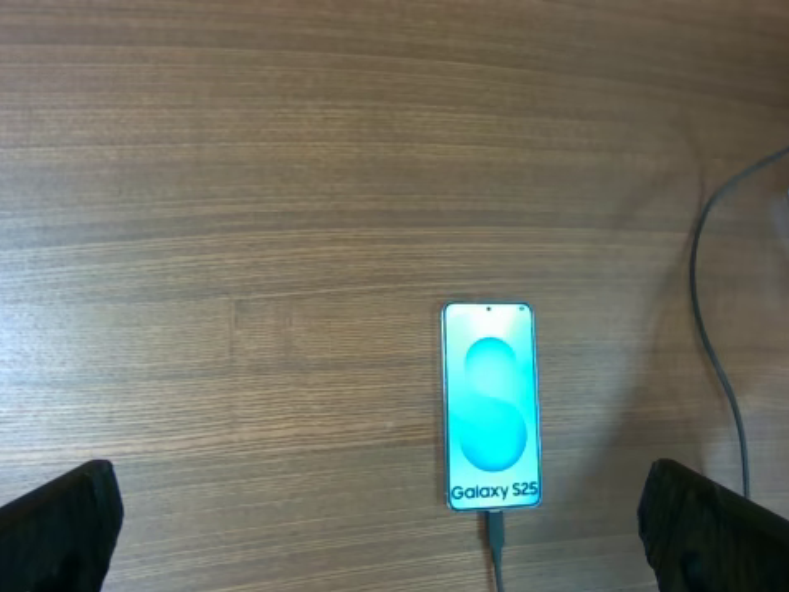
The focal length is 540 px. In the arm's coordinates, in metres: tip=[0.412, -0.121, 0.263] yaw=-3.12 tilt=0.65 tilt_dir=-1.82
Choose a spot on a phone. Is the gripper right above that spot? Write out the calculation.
Phone: at (492, 430)
Spot straight below the gripper: (300, 416)
Gap right in the picture ≈ 0.135 m
Gap up in the picture ≈ -0.011 m
Picture right, in the arm's axes = (cos(yaw), sin(yaw)) = (cos(-3.12), sin(-3.12)) = (-1.000, -0.022)
Picture up, in the arm's axes = (-sin(yaw), cos(yaw)) = (0.022, -1.000)
Move = gap right * picture right + gap up * picture up = 0.135 * (-1.000, -0.022) + (-0.011) * (0.022, -1.000) = (-0.135, 0.008) m
Goal = tip + move = (0.412, -0.121) + (-0.135, 0.008) = (0.277, -0.113) m
Length of the move = sqrt((-0.135)^2 + 0.008^2) = 0.135 m
Lined up (within 0.02 m)? 0.135 >= 0.02, so no
